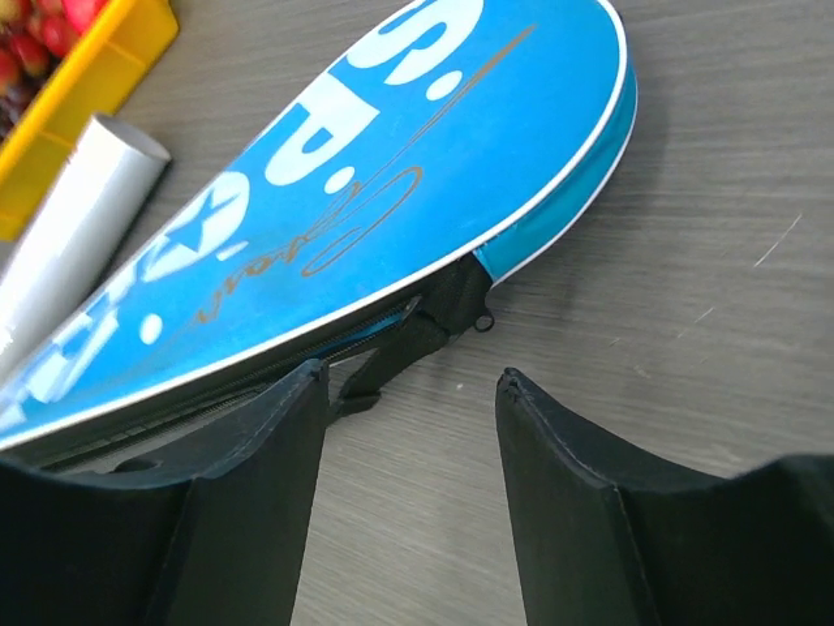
The distance separating the black strap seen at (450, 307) from the fingertips is 5.6 centimeters.
From the end effector fingertips to the long white tube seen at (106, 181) it is 40.4 centimeters.
